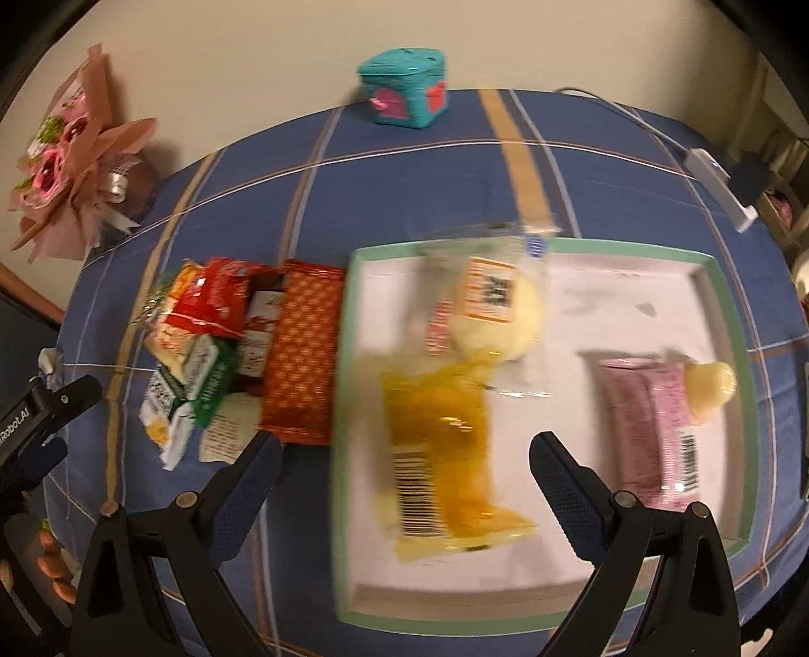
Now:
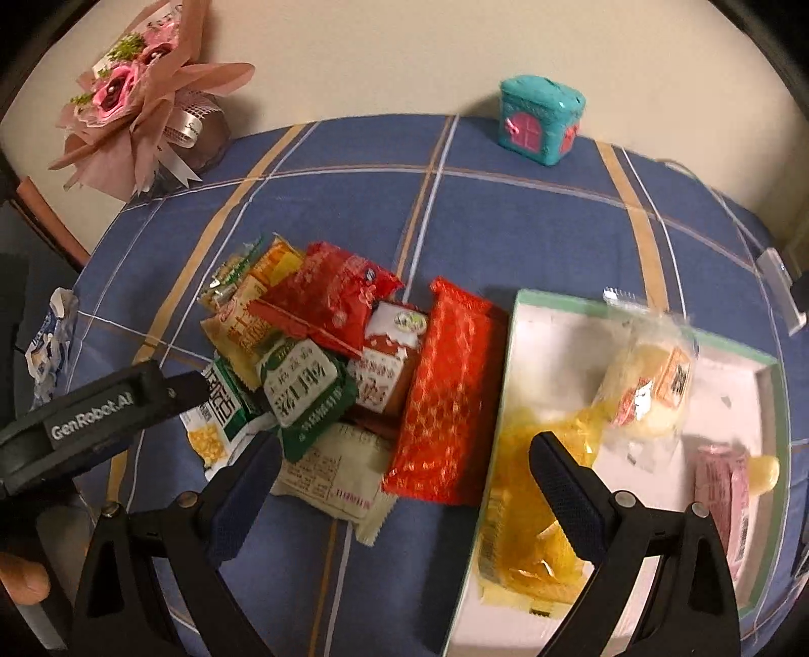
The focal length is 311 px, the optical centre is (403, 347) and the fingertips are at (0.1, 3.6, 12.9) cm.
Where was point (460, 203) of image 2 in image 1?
[333, 187]
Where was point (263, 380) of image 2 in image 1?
[184, 373]
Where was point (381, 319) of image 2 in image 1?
[256, 304]
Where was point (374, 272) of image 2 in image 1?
[247, 269]
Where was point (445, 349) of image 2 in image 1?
[296, 316]
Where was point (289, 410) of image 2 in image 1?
[193, 387]
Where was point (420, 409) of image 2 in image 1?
[277, 368]
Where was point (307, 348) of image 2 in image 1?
[203, 340]
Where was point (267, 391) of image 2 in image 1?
[185, 379]
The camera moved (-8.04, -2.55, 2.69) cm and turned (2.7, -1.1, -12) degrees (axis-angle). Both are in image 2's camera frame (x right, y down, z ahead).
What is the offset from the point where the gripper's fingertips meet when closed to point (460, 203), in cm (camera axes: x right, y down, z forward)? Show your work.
Match in image 1: (333, 187)
Lens distortion: too large to triangulate
Estimated depth ≈ 24.3 cm
Right of the camera ≈ 4.9 cm
Down from the camera ≈ -12.3 cm
Offset = (right, down, depth) − fingertips = (4.9, -12.3, 24.3) − (0.1, 3.6, 12.9) = (4.8, -15.9, 11.4) cm
Is that point where the fingertips would close? no
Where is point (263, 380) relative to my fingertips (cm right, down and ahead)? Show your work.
Match in image 1: (184, 373)
Lens distortion: too large to triangulate
Estimated depth ≈ 16.3 cm
Right of the camera ≈ -7.9 cm
Down from the camera ≈ 1.8 cm
Offset = (right, down, depth) − fingertips = (-7.9, 1.8, 16.3) − (0.1, 3.6, 12.9) = (-8.0, -1.8, 3.4) cm
Is that point where the fingertips would close? no
